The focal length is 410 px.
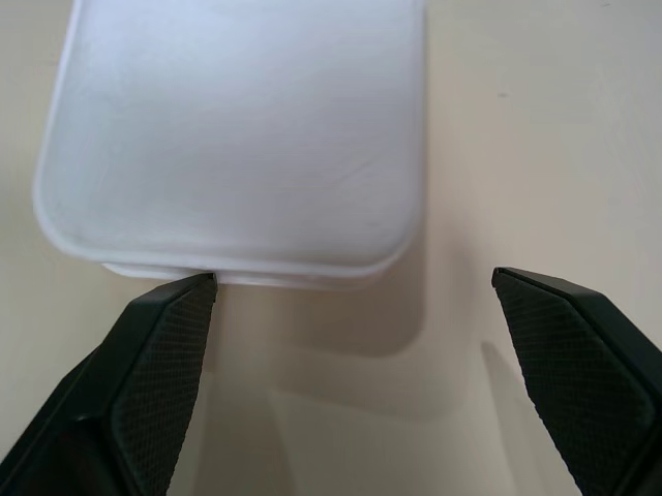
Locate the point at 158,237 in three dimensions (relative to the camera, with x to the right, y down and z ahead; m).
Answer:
(-0.037, -0.002, 0.091)

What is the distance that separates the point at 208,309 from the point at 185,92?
0.06 meters

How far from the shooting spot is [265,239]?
0.09 meters

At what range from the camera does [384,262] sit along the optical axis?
0.10m

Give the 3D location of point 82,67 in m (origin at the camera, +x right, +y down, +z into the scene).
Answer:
(-0.063, -0.047, 0.104)

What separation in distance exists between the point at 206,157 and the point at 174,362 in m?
0.05

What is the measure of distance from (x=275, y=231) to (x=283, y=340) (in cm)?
3.1

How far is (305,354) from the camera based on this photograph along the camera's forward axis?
0.11 metres

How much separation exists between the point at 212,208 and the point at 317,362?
4.8 cm

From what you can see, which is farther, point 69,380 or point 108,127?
point 108,127

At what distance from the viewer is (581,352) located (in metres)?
0.07

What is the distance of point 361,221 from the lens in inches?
3.82

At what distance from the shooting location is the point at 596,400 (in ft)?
0.21

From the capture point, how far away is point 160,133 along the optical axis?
9.9 centimetres

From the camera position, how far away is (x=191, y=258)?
0.295 feet

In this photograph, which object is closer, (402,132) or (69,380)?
(69,380)

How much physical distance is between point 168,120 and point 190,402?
0.07 m

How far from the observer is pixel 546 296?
0.254 feet

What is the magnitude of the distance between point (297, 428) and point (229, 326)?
30mm

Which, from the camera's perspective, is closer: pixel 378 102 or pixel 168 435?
pixel 168 435

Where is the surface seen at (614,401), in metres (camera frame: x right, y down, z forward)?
(0.044, 0.023, 0.061)
